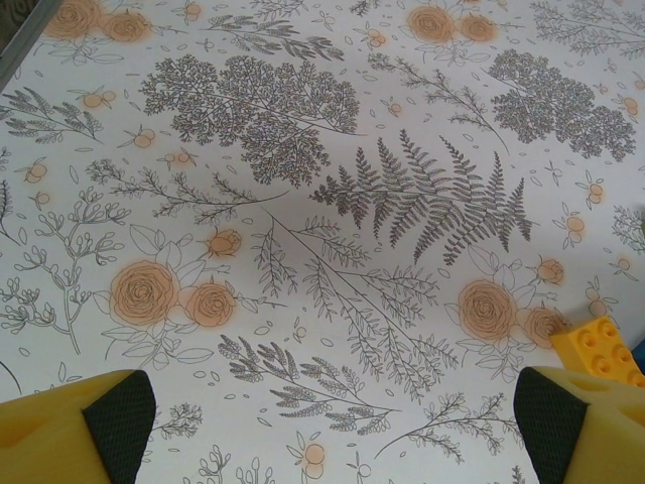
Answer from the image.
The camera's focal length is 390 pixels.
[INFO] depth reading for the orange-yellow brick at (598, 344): 235 millimeters
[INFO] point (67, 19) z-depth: 290 millimeters
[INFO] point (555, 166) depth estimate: 298 millimeters
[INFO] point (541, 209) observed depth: 285 millimeters
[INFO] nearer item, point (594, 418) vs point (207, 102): Point (594, 418)
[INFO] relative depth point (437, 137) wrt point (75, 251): 56 millimeters
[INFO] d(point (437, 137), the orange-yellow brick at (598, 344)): 172 millimeters
